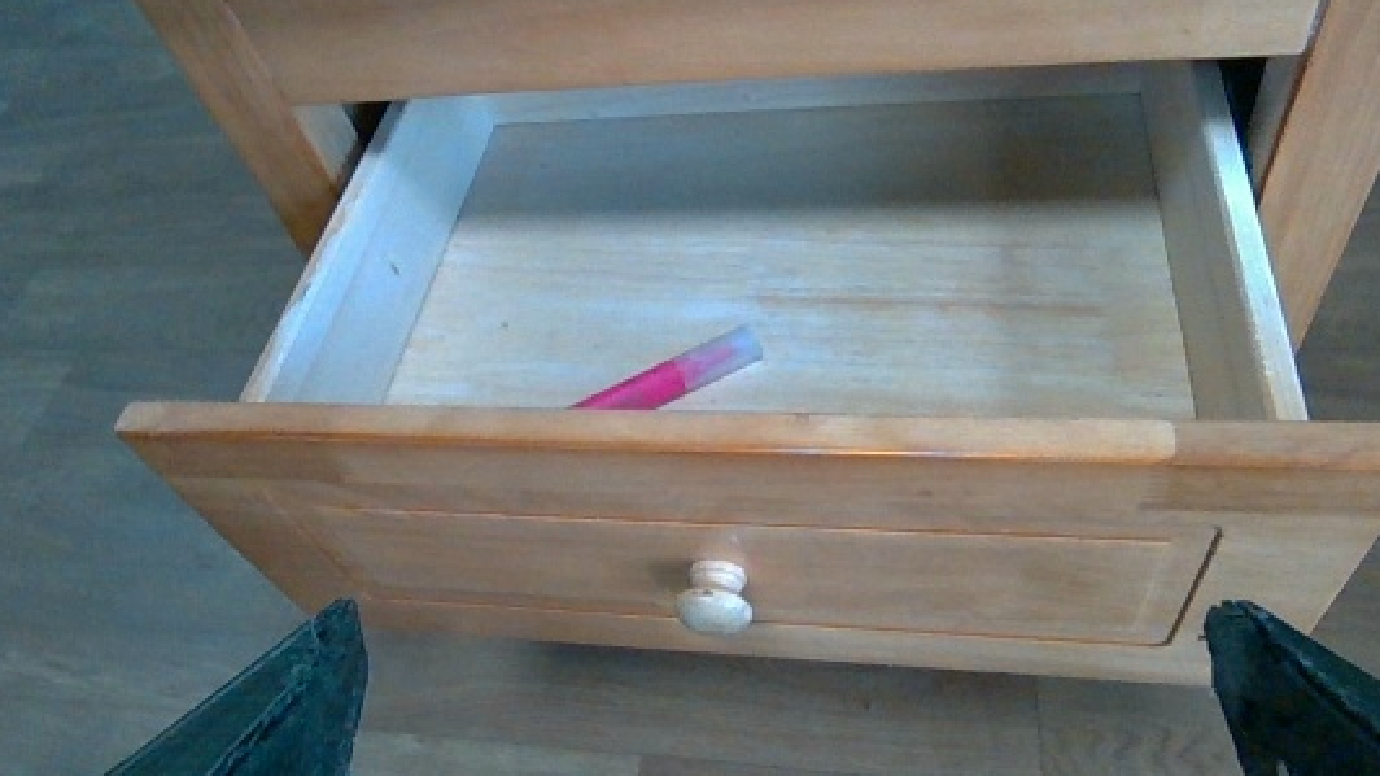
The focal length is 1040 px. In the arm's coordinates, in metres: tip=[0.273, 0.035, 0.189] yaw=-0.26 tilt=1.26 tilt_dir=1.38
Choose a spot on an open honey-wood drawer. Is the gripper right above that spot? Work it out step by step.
Open honey-wood drawer: pixel (763, 439)
Going straight down, the gripper lands: below the image
Error right in the image ≈ -0.012 m
Error up in the image ≈ 0.123 m
Image right, in the arm's axes = (cos(yaw), sin(yaw)) = (cos(-0.26), sin(-0.26)) = (0.966, -0.257)
Image up, in the arm's axes = (-sin(yaw), cos(yaw)) = (0.257, 0.966)
Move = error right * image right + error up * image up = -0.012 * (0.966, -0.257) + 0.123 * (0.257, 0.966) = (0.020, 0.122) m
Target = tip + move = (0.273, 0.035) + (0.020, 0.122) = (0.293, 0.157) m
Length of the move = sqrt(0.020^2 + 0.122^2) = 0.124 m
Lined up (within 0.02 m)? 0.124 >= 0.02, so no
